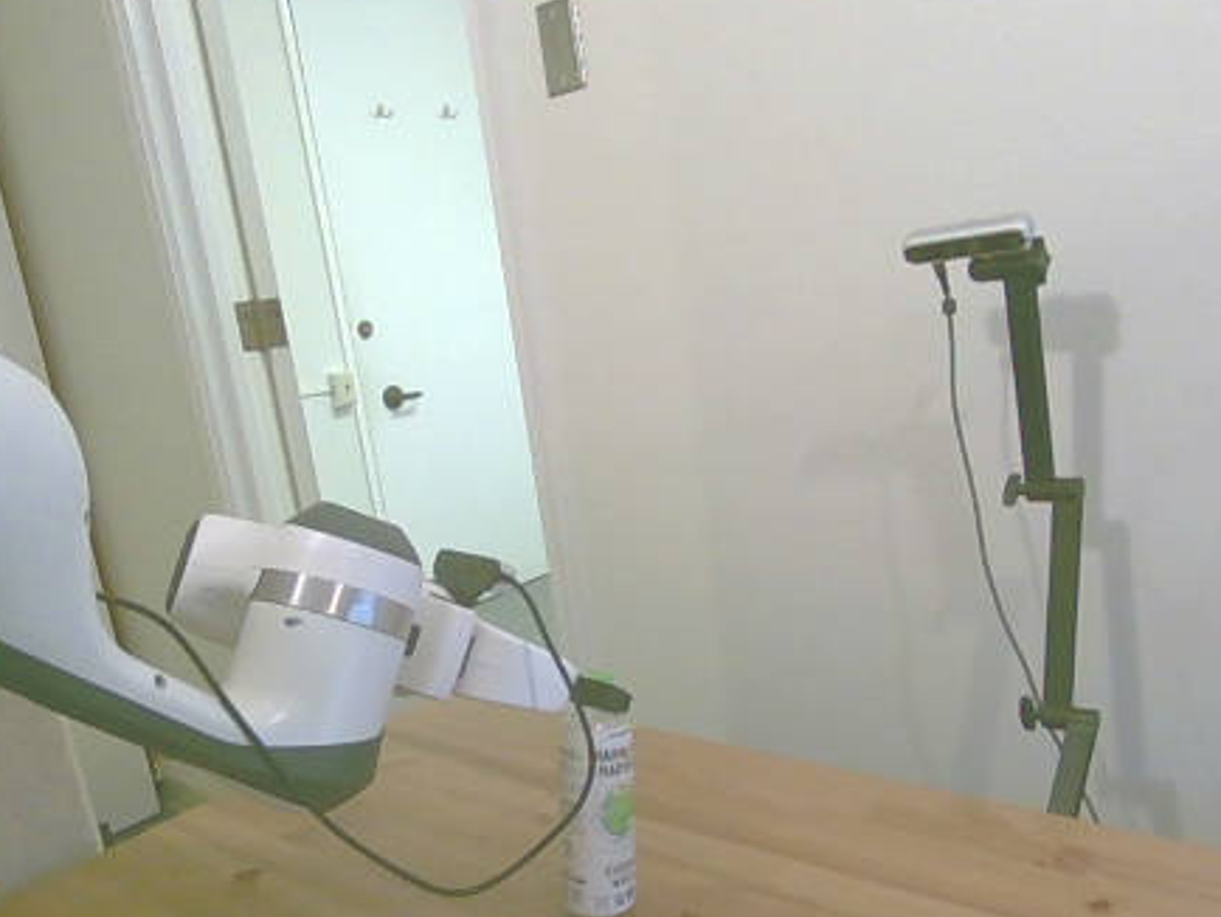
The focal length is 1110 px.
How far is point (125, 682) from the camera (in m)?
0.547
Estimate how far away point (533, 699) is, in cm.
74.3
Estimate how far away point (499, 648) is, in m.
0.733
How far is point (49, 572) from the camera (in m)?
0.504
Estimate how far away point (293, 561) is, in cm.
64.0
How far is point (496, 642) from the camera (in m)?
0.733
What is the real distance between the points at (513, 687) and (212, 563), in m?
0.205
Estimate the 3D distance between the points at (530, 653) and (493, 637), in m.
0.027
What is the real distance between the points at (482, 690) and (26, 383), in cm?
33.5
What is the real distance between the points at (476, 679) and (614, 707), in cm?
16.9
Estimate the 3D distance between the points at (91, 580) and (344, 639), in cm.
14.6
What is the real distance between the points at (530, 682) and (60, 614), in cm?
30.8
